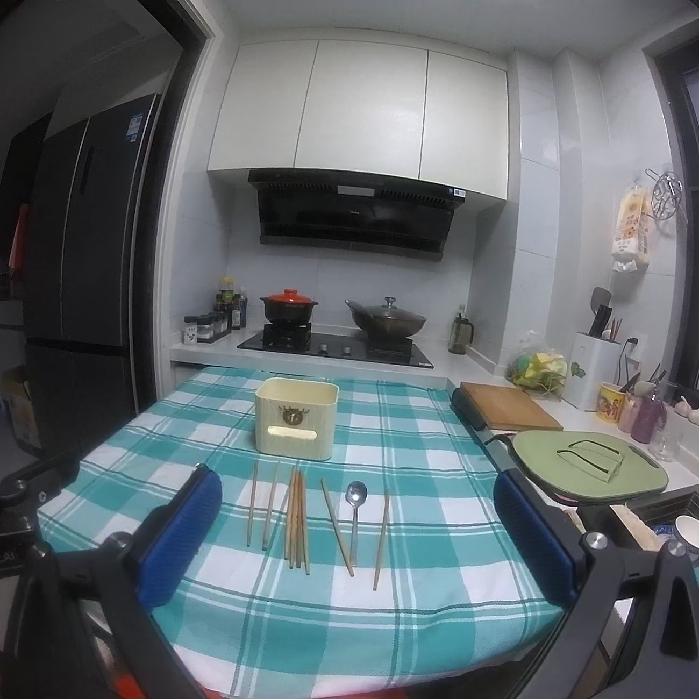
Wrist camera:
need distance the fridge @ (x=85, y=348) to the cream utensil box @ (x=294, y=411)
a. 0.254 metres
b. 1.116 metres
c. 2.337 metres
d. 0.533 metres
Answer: b
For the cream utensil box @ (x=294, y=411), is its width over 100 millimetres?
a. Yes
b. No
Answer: a
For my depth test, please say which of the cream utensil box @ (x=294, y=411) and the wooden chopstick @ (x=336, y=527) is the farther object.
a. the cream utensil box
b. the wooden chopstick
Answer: a
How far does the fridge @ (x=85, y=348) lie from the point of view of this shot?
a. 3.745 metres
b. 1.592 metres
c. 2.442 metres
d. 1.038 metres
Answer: d
